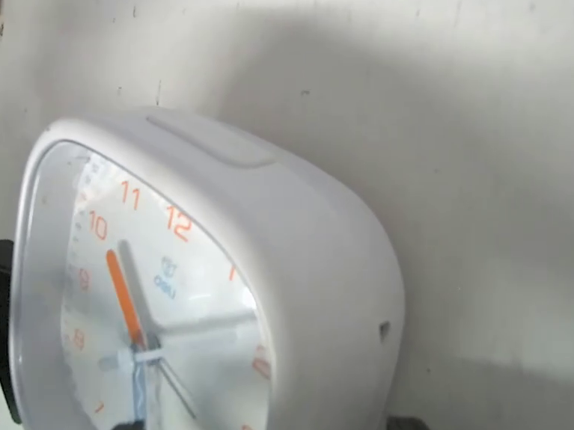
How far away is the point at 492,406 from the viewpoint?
9.7 centimetres

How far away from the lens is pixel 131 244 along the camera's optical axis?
0.357 feet

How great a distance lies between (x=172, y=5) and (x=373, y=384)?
0.119 metres

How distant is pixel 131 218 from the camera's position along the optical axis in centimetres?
10.7

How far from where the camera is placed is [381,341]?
0.096m

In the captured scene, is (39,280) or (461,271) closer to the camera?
(461,271)

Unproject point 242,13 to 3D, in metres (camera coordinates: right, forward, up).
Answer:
(-0.012, 0.132, 0.052)

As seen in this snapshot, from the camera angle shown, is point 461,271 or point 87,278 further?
point 87,278

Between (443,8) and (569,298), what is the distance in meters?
0.051

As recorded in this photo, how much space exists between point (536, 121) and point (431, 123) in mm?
18

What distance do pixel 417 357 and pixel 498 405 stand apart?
15mm

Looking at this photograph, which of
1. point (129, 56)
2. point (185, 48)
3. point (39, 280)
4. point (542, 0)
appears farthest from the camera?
point (129, 56)

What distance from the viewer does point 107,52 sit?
0.184 m

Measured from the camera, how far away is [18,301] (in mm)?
129

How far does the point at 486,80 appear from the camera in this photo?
91 mm

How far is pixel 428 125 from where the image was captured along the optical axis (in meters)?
0.099

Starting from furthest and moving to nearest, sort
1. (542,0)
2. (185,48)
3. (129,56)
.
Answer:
(129,56) → (185,48) → (542,0)

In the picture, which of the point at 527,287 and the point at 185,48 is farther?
the point at 185,48

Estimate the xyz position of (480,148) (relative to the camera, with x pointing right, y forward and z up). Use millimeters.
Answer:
(34, 94, 12)

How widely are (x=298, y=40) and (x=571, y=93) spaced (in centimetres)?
5.9

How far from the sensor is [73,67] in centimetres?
20.6

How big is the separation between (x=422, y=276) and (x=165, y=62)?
102mm

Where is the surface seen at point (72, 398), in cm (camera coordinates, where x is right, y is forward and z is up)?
(-5.7, 13.3, -4.5)
